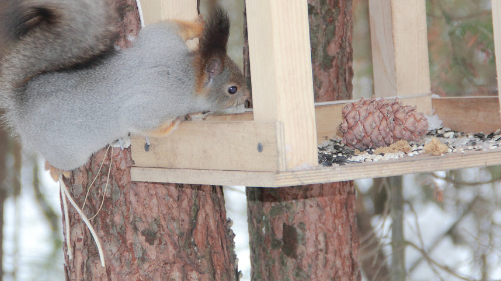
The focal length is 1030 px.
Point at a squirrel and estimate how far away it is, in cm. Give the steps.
Location: (104, 77)
Edge pixels: (0, 71), (242, 75)
Size in the image = sqrt((242 - 0)**2 + (75 - 71)**2) = 242 px
True size ~ 20.6 cm
Depth = focal length * true size / size in the image = 1030 * 20.6 / 242 = 87.7 cm
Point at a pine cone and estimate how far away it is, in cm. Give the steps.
Location: (381, 123)
Edge pixels: (338, 125), (428, 122)
Size in the image = sqrt((428 - 338)**2 + (125 - 122)**2) = 90 px
True size ~ 8.1 cm
Depth = focal length * true size / size in the image = 1030 * 8.1 / 90 = 92.7 cm
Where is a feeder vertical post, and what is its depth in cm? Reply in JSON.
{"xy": [279, 17], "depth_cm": 80.3}
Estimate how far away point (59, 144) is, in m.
0.89
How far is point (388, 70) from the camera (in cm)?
111.1
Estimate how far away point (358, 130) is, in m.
0.94
